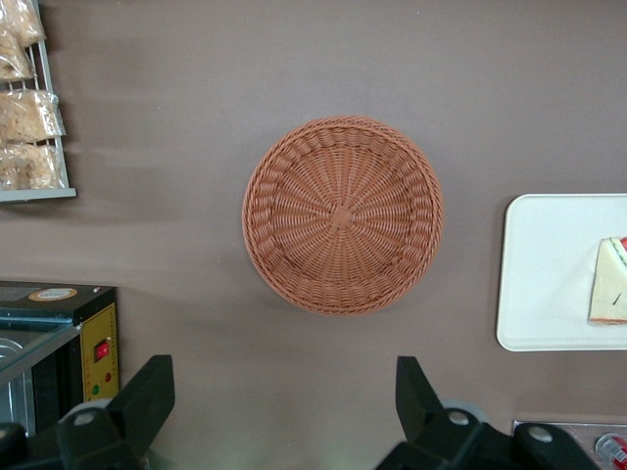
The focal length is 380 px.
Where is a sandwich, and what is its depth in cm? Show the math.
Pixel: (609, 294)
Edges: (607, 238), (607, 324)
Size in pixels = 324 - 238 = 86 px
True size ≈ 15.0 cm
Distance from the camera = focal length · true size / size in pixels = 380 · 15.0 / 86 = 66.3 cm
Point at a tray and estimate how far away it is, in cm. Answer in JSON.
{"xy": [538, 283], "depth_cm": 63.0}
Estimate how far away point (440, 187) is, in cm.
54.6
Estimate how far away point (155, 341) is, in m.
0.646
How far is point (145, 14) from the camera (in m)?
0.559
